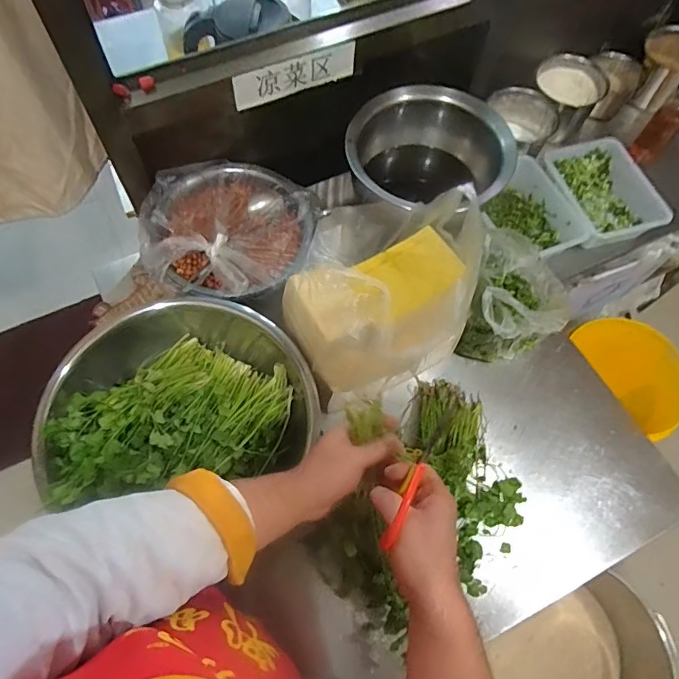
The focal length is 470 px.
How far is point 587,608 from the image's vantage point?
1104 mm

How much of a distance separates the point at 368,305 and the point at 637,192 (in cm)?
72.2

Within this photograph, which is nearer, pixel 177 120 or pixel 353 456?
pixel 353 456

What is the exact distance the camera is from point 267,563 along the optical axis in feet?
2.141

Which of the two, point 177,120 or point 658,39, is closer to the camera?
point 177,120

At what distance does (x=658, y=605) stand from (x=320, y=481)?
1.891m

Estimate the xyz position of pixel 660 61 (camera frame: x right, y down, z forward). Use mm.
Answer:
(698, -600, 1129)

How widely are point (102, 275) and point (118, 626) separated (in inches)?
26.11

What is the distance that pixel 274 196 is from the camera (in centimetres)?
85.4

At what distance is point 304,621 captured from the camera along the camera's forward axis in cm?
63.2

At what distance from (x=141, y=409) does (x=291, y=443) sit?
0.728 feet

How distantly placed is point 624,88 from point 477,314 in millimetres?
733

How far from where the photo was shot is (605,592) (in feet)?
3.589

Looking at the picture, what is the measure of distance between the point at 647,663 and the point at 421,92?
1.212 m

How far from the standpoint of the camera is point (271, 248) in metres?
0.806

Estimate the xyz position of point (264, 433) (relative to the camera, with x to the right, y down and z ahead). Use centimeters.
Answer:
(-11.2, 14.2, 68.2)

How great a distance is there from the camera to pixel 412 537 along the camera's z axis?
441 millimetres

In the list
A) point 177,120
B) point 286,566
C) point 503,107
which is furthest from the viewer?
point 503,107

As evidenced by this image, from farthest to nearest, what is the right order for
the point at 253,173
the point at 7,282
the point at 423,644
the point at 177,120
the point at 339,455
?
the point at 7,282, the point at 253,173, the point at 177,120, the point at 339,455, the point at 423,644

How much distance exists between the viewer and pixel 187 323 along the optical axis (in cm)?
75.8

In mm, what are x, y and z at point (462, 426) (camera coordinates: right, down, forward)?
(187, 138, 724)

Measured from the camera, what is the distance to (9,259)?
1.639 meters

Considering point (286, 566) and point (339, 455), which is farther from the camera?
point (286, 566)
